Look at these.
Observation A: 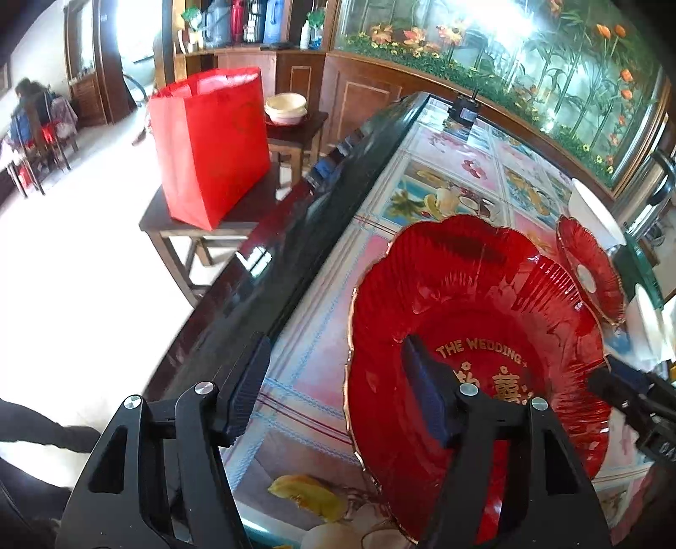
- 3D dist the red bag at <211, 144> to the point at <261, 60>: 40.0 in
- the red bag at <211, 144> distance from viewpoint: 14.5 in
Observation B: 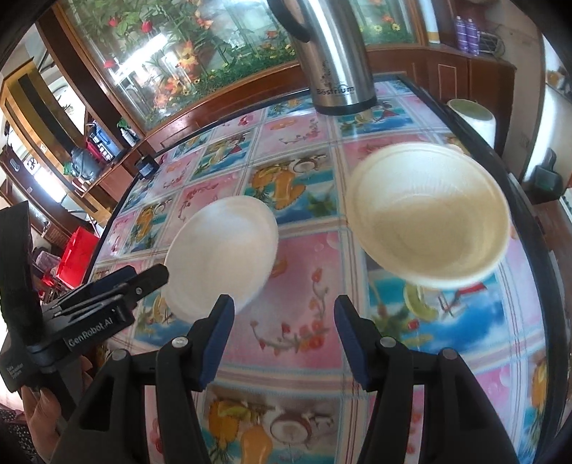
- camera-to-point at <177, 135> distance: 47.5 in
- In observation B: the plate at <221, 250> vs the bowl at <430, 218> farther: The plate
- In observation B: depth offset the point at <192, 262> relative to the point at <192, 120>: -35.7 in
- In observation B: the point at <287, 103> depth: 17.9 in
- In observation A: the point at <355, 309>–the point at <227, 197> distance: 19.4 in
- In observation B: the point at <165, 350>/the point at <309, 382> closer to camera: The point at <165, 350>
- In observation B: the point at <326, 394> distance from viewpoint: 5.1 in
